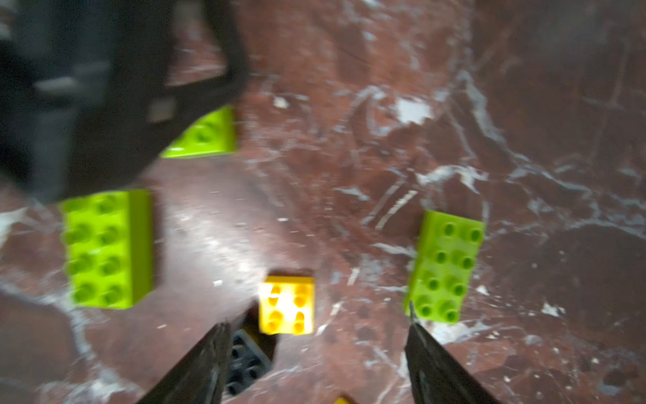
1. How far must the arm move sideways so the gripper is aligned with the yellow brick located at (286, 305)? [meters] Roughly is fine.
left: 0.02
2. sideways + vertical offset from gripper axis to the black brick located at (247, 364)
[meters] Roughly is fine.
left: 0.04, down: 0.05
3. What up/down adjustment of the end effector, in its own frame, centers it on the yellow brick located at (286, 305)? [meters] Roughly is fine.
down: 0.03
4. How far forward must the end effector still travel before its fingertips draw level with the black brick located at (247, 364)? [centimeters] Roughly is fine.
2
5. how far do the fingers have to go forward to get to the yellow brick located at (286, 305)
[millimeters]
37
